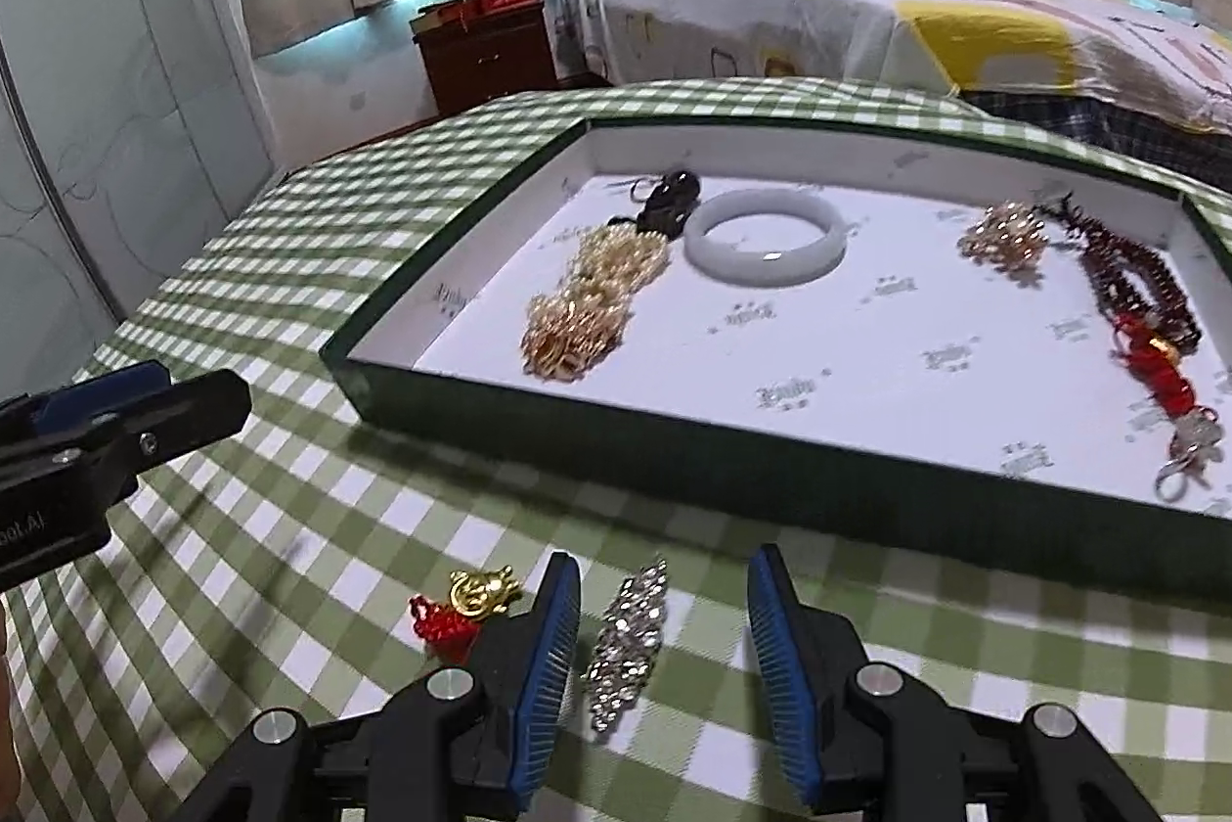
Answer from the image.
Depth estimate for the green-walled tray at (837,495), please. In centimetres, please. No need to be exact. 13 centimetres
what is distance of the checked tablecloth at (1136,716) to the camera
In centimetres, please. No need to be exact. 10 centimetres
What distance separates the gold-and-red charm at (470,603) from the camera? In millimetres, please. 142 millimetres
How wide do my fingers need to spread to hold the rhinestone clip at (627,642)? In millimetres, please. 15 millimetres
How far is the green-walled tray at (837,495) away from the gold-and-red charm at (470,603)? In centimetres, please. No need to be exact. 9 centimetres
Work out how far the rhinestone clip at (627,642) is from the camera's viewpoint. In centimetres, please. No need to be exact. 13 centimetres
